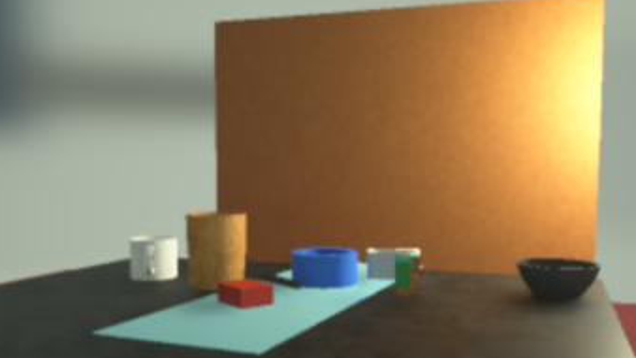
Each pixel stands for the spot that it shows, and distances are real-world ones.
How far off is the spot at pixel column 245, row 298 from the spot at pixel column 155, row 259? 27.6 centimeters
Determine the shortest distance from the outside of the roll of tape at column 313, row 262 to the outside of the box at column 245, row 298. 10.1 centimeters
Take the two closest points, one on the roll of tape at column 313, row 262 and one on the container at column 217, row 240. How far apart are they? 7.0 centimeters
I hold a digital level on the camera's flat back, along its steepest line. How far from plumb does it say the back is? 1°
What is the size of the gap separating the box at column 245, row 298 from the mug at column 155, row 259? 19.1 centimeters
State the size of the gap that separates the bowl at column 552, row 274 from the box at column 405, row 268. 13.5 centimeters
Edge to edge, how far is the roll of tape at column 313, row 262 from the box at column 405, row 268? 8.3 centimeters
